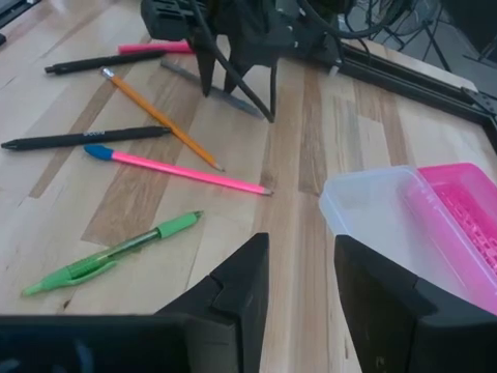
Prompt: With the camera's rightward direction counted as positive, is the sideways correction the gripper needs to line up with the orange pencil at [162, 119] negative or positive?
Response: negative

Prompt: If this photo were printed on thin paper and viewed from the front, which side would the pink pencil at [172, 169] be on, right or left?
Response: left

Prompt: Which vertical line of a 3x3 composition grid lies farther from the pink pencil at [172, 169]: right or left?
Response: right

